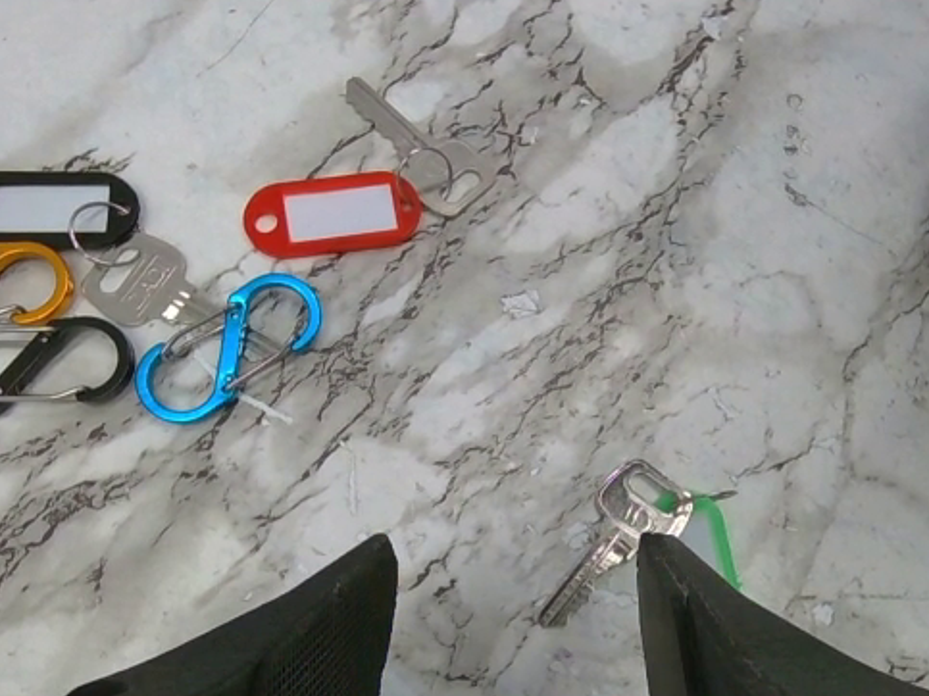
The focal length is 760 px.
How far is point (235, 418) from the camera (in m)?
0.20
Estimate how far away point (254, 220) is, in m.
0.21
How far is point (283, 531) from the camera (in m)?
0.19
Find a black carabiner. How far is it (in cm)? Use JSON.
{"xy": [52, 337], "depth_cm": 18.9}
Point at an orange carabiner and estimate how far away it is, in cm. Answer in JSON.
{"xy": [0, 256], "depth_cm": 19.1}
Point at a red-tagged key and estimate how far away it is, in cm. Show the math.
Position in the image: (364, 208)
Edge pixels: (245, 225), (420, 204)
Size in pixels = √((420 - 245)² + (225 - 204)²) = 176 px
True size ≈ 4.9 cm
Depth = focal length · true size / size in pixels = 760 · 4.9 / 176 = 21.2 cm
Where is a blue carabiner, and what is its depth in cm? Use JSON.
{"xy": [235, 312], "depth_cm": 19.6}
